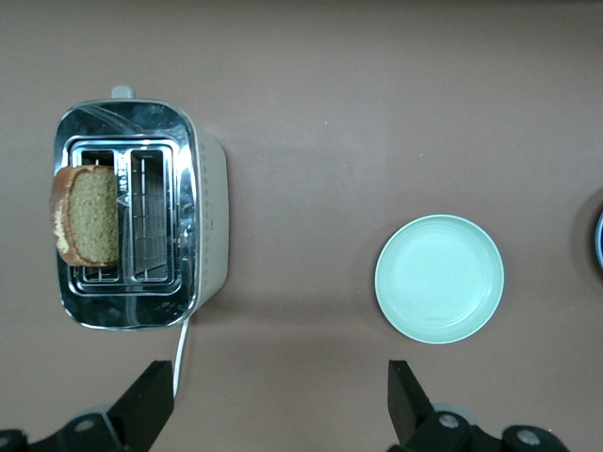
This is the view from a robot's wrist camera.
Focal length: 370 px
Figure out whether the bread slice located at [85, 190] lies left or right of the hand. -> From what I can see, left.
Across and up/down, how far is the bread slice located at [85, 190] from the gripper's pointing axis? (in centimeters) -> Move the gripper 20.9 cm to the left and 8.4 cm up.
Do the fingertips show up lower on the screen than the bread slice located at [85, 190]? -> Yes.
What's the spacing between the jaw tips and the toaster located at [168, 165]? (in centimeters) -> About 28.7 cm from the toaster located at [168, 165].
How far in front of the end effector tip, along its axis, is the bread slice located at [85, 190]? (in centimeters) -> About 20.5 cm along the axis.
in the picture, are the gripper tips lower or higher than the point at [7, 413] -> In the picture, the gripper tips appear higher than the point at [7, 413].
